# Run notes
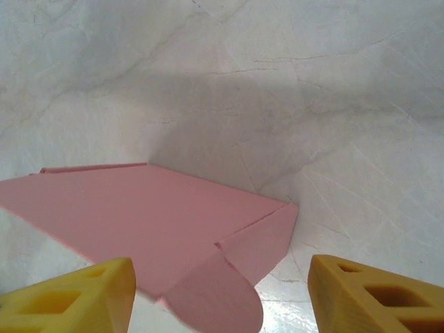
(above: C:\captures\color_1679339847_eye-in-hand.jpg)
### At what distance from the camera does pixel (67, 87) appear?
36.2 cm

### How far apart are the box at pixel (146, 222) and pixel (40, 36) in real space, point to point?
39.7 cm

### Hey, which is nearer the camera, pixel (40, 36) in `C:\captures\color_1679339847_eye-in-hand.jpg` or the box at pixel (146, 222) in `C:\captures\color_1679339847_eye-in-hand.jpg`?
The box at pixel (146, 222) in `C:\captures\color_1679339847_eye-in-hand.jpg`

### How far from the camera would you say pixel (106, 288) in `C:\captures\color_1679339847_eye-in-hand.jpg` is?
7.3 cm

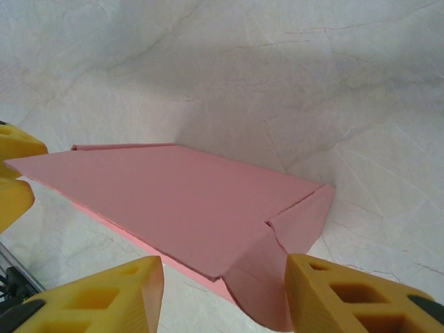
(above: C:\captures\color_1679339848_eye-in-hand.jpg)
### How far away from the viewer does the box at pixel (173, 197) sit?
12.3 cm

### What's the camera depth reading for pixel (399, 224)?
17.0 cm

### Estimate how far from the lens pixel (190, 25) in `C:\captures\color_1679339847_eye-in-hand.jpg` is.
26.3 cm

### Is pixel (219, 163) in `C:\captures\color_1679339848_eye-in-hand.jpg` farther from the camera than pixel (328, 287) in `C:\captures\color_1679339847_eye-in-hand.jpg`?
Yes

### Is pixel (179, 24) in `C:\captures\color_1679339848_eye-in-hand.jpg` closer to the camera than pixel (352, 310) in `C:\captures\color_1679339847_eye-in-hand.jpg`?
No

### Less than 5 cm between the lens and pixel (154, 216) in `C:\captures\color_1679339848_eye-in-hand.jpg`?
No

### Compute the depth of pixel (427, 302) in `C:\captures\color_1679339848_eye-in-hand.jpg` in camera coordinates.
6.0 cm

